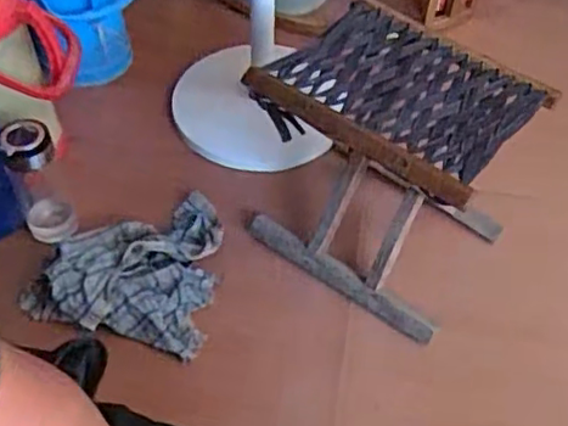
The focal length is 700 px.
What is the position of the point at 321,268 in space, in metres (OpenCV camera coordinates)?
(0.056, 0.079, 1.021)

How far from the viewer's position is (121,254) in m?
1.00

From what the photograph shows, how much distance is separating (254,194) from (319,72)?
13.68 inches

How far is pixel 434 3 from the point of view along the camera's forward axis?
1.44 metres

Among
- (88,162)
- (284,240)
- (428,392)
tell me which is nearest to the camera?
(428,392)

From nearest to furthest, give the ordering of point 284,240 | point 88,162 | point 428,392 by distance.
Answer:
point 428,392, point 284,240, point 88,162

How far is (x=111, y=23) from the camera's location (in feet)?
3.85

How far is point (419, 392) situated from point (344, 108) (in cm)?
40.5

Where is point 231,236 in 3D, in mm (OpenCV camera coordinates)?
(-74, 34, 1062)

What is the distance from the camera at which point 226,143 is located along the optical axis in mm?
1170

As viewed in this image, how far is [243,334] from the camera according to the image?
1034 millimetres

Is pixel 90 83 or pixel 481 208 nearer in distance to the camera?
pixel 481 208

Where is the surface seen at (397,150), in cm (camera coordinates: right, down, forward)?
(12.6, -7.0, 77.4)

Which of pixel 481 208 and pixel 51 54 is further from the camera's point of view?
pixel 481 208

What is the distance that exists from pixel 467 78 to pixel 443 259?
1.003 ft

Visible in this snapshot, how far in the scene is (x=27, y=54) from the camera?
1006 mm

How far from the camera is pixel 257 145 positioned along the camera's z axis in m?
1.17

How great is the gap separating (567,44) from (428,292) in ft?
1.74

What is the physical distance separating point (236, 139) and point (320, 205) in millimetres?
176

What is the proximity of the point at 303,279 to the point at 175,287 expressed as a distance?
17.7 cm

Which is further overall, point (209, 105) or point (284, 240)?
point (209, 105)

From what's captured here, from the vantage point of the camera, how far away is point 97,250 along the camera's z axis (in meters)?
1.00

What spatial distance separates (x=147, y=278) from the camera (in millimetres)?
989
